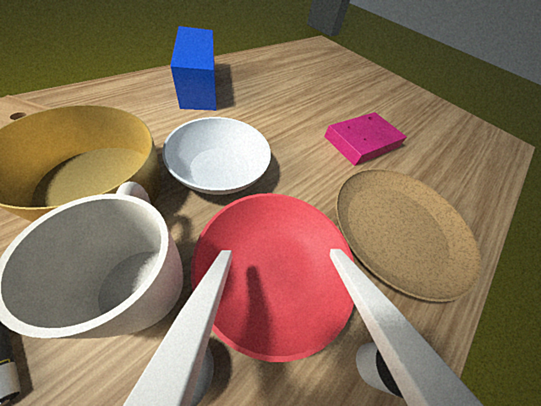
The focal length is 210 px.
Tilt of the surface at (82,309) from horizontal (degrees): 83
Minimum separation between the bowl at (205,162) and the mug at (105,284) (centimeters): 3.2
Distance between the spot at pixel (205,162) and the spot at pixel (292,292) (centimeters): 17.7
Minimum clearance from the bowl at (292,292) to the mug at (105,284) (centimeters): 0.7
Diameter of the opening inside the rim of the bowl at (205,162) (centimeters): 11.0
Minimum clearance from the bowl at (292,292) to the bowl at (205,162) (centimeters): 1.1
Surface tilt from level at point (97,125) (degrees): 84
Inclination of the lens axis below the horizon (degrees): 55
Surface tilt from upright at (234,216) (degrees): 41
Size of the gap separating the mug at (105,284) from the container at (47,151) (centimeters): 0.5
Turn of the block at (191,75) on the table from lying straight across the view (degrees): 81
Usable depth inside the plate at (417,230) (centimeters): 1.4
